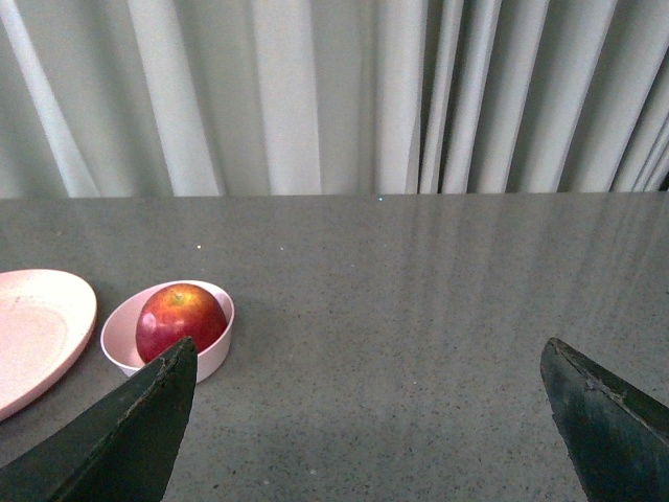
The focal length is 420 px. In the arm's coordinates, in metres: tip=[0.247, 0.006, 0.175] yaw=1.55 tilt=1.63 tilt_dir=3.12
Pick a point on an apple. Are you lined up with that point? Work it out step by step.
Apple: at (180, 311)
Spot straight below the gripper: below the image
Offset right in the image ≈ -0.149 m
Offset up in the image ≈ 0.221 m
Image right, in the arm's axes = (cos(yaw), sin(yaw)) = (cos(1.55), sin(1.55)) = (0.021, 1.000)
Image up, in the arm's axes = (-sin(yaw), cos(yaw)) = (-1.000, 0.021)
Move = offset right × image right + offset up × image up = -0.149 × (0.021, 1.000) + 0.221 × (-1.000, 0.021) = (-0.224, -0.144) m
Goal = tip + move = (0.247, 0.006) + (-0.224, -0.144) = (0.023, -0.138) m
Length of the move = √((-0.224)² + (-0.144)²) = 0.266 m
Lined up (within 0.02 m)? 0.266 ≥ 0.02, so no
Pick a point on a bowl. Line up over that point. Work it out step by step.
Bowl: at (117, 337)
Spot straight below the gripper: below the image
Offset right in the image ≈ -0.223 m
Offset up in the image ≈ 0.235 m
Image right, in the arm's axes = (cos(yaw), sin(yaw)) = (cos(1.55), sin(1.55)) = (0.021, 1.000)
Image up, in the arm's axes = (-sin(yaw), cos(yaw)) = (-1.000, 0.021)
Move = offset right × image right + offset up × image up = -0.223 × (0.021, 1.000) + 0.235 × (-1.000, 0.021) = (-0.240, -0.218) m
Goal = tip + move = (0.247, 0.006) + (-0.240, -0.218) = (0.007, -0.212) m
Length of the move = √((-0.240)² + (-0.218)²) = 0.324 m
Lined up already (within 0.02 m)? 0.324 ≥ 0.02, so no
